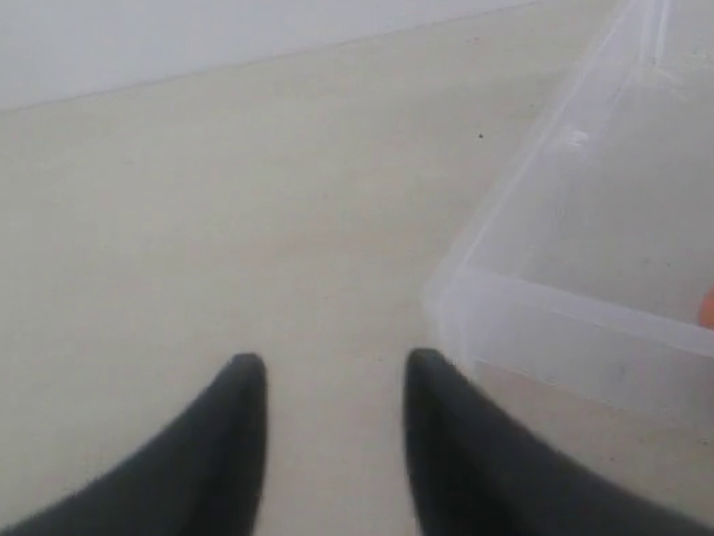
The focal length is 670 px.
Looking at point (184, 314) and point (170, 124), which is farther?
point (170, 124)

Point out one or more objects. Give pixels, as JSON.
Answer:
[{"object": "clear box", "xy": [558, 305]}]

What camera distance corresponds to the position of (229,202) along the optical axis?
0.45m

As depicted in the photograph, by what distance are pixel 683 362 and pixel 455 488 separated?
20.1 cm

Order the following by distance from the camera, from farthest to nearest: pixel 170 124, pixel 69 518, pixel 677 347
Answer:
pixel 170 124 → pixel 677 347 → pixel 69 518

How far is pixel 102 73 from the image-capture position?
623mm

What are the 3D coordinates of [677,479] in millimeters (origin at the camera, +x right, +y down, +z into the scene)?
(117, 77, 256)

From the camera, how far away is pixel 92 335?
1.221ft

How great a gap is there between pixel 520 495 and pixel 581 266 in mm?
293

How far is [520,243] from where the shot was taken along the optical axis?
0.34 metres

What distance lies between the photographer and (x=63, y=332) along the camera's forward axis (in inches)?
14.89

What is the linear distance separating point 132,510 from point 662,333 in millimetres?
223

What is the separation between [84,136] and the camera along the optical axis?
56.8 centimetres

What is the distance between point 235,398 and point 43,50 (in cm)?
61.7

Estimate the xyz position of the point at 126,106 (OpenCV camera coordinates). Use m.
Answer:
(-0.208, -0.146, 0.600)

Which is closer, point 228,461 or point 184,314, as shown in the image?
point 228,461

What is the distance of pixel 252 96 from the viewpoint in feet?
1.87

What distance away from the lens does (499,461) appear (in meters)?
0.08
